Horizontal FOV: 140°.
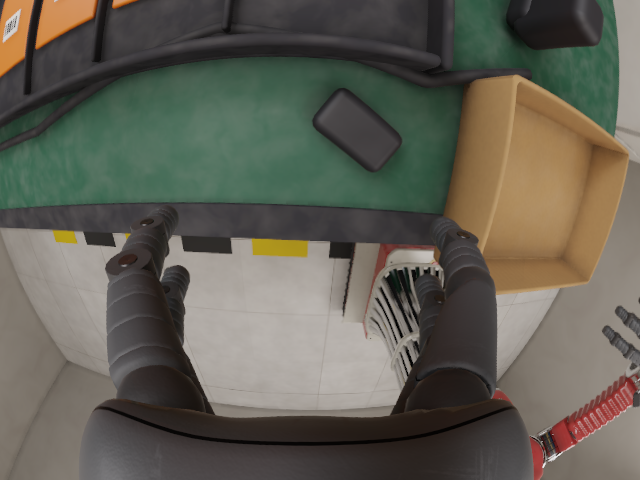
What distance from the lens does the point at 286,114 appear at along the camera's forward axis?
0.28 metres

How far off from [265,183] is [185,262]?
1105mm

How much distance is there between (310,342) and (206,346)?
2.270 feet

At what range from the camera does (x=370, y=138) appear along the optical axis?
0.27 meters

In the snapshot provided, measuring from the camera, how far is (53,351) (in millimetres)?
1552

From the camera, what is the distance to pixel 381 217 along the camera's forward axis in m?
0.34

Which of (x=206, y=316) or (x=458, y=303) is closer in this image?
(x=458, y=303)

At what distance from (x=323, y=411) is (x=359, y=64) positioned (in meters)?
2.39

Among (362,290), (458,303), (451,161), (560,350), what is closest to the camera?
(458,303)

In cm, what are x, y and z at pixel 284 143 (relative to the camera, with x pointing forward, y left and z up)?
(29.2, 4.2, 11.4)

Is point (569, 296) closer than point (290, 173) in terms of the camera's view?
No

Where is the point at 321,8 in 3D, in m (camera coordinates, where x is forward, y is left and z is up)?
(0.207, -0.002, 0.253)

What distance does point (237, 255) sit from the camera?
120.3 cm

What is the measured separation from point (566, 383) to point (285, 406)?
240.2cm

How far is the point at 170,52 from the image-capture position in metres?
0.18

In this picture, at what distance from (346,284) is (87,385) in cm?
281.1

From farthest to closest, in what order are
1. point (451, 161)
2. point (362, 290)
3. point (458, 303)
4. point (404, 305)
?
point (362, 290), point (404, 305), point (451, 161), point (458, 303)

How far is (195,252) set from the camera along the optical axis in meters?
1.19

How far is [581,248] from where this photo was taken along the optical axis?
32.2 cm

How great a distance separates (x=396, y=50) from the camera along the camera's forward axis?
19.3cm

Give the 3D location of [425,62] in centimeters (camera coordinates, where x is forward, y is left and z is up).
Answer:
(20.0, -10.3, 17.4)

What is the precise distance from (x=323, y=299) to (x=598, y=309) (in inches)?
80.07

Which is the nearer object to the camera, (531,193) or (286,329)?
(531,193)
